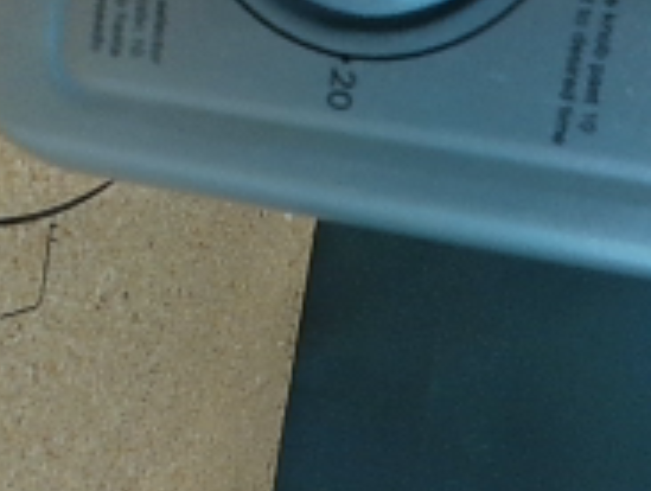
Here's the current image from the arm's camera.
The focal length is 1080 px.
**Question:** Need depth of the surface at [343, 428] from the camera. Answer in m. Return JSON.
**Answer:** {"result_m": 0.512}

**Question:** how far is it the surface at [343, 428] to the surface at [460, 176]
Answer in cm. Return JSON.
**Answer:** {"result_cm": 40.9}

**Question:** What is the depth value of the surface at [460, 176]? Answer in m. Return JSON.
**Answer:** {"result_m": 0.114}

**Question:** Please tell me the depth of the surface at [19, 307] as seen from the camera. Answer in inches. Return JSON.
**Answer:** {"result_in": 11.0}

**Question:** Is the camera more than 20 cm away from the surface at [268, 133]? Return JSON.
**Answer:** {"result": false}

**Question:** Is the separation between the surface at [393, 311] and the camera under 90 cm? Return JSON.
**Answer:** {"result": true}

